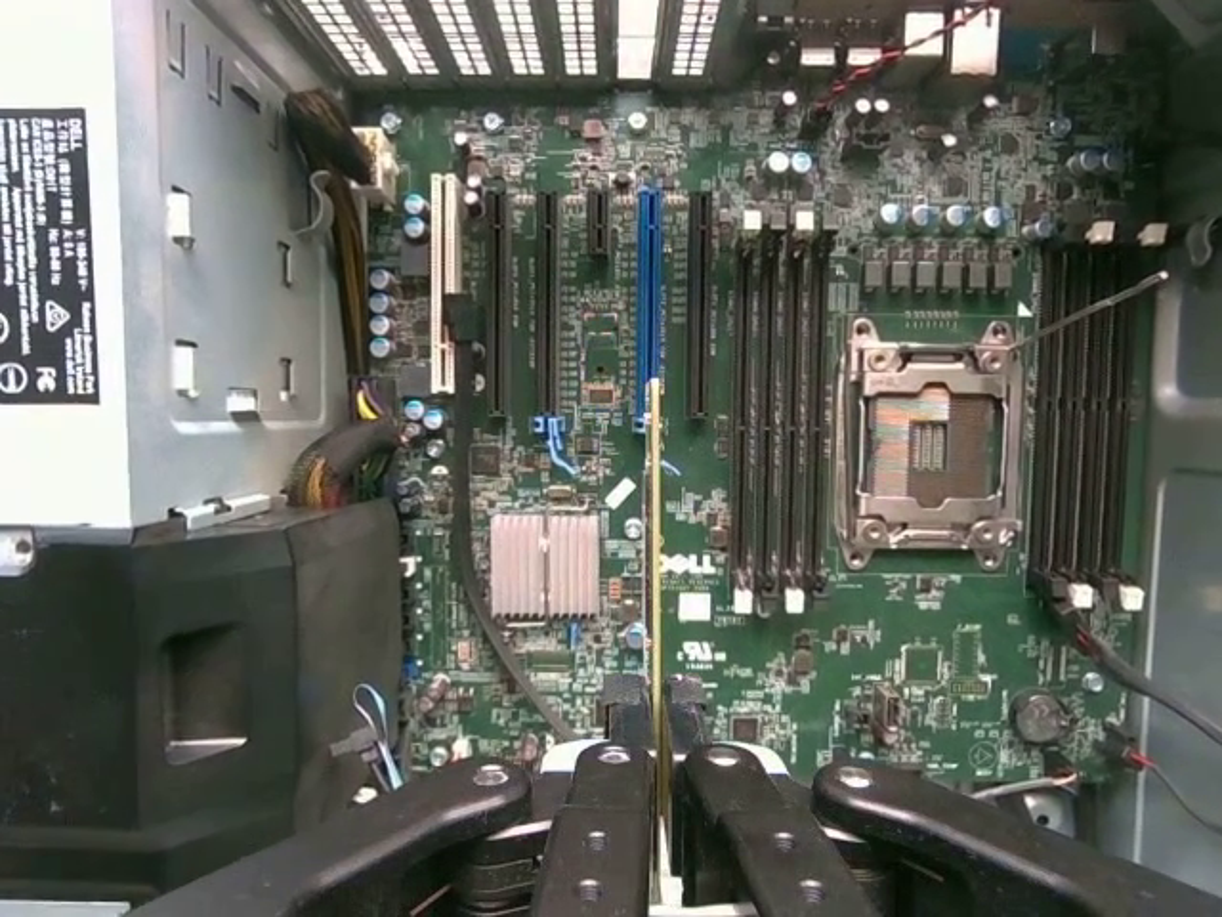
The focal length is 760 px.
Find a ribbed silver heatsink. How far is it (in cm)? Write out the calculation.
Location: (545, 564)
Edge pixels: (493, 565), (598, 565)
Apparent size = 598 - 493 = 105 px
True size: about 4.3 cm
Distance from the camera = focal length * true size / apparent size = 760 * 4.3 / 105 = 31.1 cm
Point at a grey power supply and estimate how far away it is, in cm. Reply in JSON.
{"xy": [210, 249], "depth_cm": 20.5}
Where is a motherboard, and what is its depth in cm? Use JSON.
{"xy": [955, 669], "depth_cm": 31.8}
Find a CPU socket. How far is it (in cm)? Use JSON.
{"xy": [927, 444], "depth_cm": 30.9}
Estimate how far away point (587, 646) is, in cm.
31.9
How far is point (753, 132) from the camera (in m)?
0.305
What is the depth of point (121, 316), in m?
0.168
